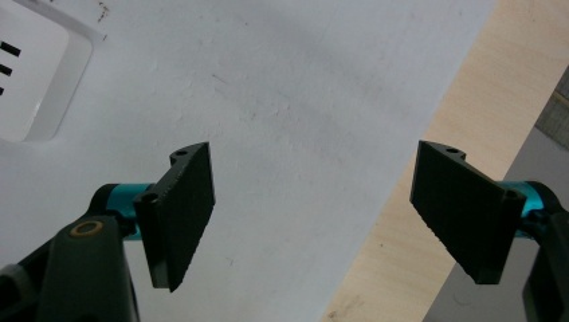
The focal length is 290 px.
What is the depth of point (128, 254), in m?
0.244
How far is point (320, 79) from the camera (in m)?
0.244
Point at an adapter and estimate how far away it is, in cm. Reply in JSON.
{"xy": [44, 50], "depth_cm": 19.0}
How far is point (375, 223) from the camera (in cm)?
29.0
